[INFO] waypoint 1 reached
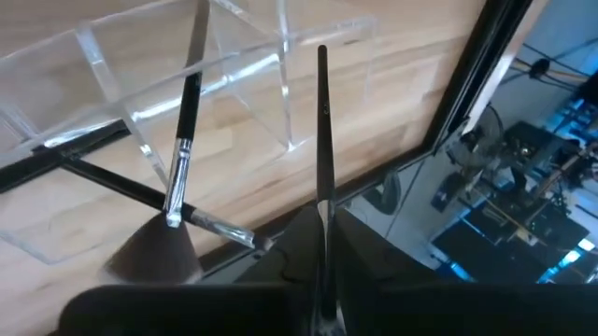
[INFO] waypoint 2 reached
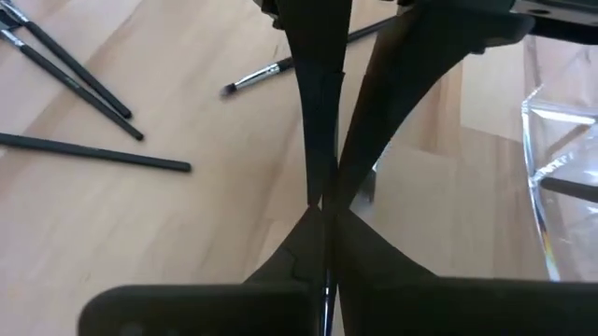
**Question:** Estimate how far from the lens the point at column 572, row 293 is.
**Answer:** Roughly 1.4 in.

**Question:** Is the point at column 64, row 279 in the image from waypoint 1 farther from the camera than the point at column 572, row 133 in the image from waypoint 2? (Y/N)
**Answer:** Y.

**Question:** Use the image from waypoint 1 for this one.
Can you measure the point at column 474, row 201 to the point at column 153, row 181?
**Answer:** Roughly 172.2 in.

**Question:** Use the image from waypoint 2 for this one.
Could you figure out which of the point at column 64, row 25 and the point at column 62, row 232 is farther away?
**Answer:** The point at column 64, row 25.

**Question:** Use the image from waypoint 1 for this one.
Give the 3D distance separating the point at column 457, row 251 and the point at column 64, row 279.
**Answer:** Roughly 174.6 in.

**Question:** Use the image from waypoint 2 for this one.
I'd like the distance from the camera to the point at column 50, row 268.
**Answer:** Roughly 5.2 in.

